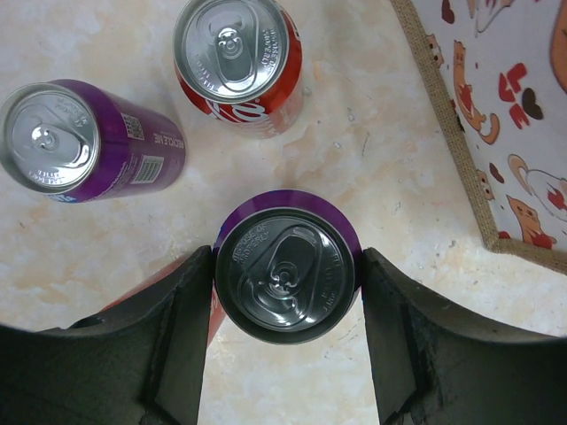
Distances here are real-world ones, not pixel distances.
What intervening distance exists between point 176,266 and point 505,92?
0.840 feet

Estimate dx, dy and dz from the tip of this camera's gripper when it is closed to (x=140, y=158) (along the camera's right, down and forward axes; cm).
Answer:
(-8.6, -5.1, 4.9)

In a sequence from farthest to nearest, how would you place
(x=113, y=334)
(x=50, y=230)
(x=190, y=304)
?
1. (x=50, y=230)
2. (x=190, y=304)
3. (x=113, y=334)

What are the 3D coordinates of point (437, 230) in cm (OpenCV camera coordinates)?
(11.9, 1.4, 27.5)

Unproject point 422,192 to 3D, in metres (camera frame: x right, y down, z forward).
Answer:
(0.106, -0.016, 0.273)

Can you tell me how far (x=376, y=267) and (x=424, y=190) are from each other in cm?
17.6

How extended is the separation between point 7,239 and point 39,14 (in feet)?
0.61

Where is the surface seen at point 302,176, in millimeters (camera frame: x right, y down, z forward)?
(12, -29, 276)

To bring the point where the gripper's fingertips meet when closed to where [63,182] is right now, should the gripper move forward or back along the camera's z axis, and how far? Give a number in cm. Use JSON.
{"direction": "forward", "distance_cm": 2.3}

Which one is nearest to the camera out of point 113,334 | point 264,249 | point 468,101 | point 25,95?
point 113,334

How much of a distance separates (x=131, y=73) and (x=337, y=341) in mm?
276

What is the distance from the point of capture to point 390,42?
0.860 ft

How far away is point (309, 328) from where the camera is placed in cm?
13.8

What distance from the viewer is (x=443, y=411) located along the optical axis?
0.232 feet

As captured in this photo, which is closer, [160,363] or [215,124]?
[160,363]

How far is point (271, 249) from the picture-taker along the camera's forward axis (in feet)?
0.45

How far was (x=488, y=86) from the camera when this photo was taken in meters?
0.18

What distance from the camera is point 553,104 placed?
14.2 centimetres

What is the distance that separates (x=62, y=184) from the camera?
0.17 metres

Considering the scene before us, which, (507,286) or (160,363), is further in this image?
(507,286)

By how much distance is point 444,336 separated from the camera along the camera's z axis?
0.07 metres

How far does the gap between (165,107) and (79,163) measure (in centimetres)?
12.3

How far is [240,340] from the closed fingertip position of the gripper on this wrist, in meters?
0.17

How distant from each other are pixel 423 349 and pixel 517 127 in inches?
5.92

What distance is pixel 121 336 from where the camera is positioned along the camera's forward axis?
0.209 ft

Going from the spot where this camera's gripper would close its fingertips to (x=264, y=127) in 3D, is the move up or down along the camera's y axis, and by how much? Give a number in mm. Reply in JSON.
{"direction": "up", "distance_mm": 71}

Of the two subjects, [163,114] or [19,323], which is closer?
[163,114]
